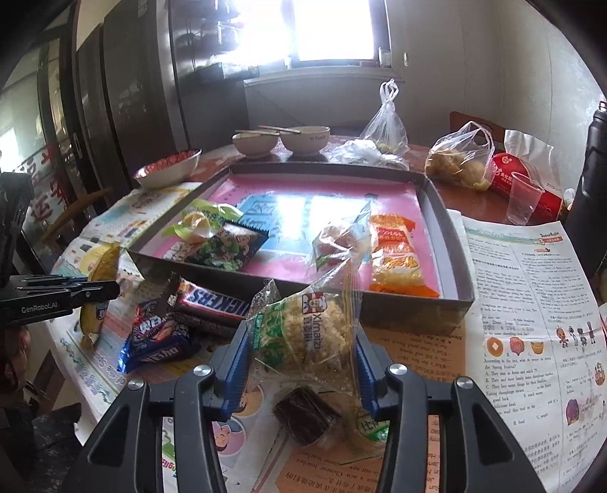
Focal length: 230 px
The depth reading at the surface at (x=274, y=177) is 338 millimeters.
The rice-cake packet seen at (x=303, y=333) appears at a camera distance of 97 millimeters.
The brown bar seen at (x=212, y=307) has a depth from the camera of 146 millimeters.
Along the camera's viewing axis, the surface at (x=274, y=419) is 115 millimeters out.
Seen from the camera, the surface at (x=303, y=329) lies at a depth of 98 millimeters.
